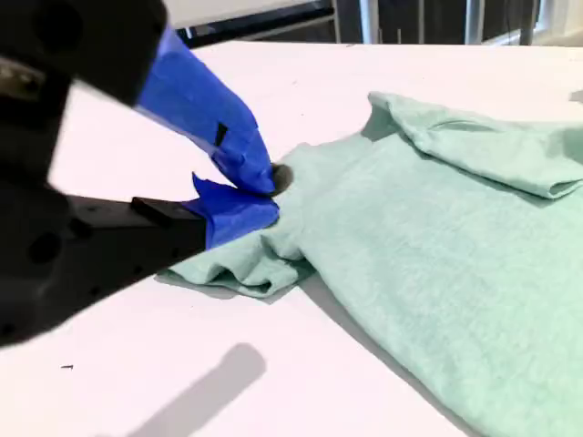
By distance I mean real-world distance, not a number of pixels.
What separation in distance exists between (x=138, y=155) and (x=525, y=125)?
11.11 inches

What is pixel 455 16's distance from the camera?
1.770 meters

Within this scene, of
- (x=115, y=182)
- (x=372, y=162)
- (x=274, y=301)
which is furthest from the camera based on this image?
(x=115, y=182)

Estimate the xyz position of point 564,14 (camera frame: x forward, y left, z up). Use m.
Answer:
(1.721, -1.075, 0.924)

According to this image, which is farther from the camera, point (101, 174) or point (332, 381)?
point (101, 174)

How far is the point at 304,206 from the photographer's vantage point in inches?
7.82

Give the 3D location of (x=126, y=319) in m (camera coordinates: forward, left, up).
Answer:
(0.157, 0.073, -0.047)

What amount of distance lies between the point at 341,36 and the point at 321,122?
166.5 cm

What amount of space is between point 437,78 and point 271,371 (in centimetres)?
35.8

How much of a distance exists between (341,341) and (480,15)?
6.707 ft

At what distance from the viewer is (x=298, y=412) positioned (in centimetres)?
11.2

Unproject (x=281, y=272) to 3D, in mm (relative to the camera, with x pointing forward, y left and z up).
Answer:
(159, 12, -28)

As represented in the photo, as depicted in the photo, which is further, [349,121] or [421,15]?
[421,15]

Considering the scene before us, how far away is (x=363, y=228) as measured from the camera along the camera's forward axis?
17.4 cm

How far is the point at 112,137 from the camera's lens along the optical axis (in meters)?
0.382

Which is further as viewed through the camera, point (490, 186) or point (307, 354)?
point (490, 186)

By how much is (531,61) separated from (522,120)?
17.1 centimetres

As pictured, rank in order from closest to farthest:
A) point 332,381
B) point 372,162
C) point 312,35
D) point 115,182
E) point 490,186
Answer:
point 332,381
point 490,186
point 372,162
point 115,182
point 312,35

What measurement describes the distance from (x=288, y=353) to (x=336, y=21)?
1784mm

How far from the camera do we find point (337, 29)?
168.9 centimetres

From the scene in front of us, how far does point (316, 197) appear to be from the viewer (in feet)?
0.673

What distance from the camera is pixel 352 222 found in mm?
179

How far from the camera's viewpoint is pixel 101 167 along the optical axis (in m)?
0.312
